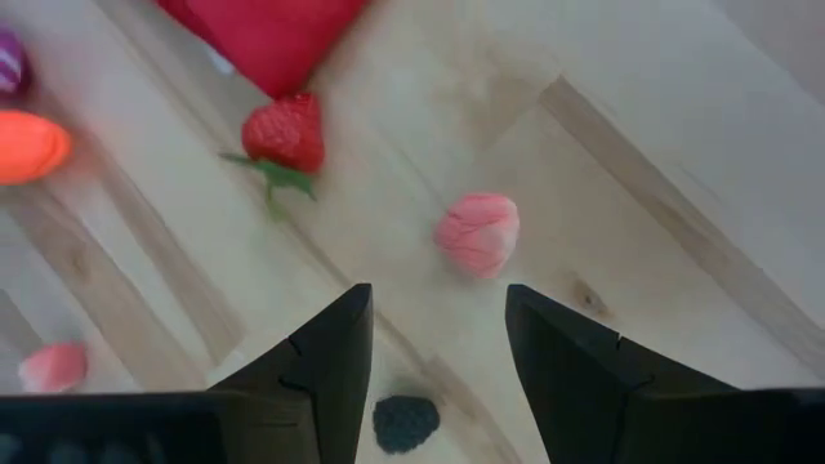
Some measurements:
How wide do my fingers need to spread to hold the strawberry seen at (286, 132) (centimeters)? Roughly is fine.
3
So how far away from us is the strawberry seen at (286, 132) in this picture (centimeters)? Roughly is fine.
16
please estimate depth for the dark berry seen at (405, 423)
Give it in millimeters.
168
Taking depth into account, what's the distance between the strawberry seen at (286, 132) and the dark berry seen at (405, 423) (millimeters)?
123
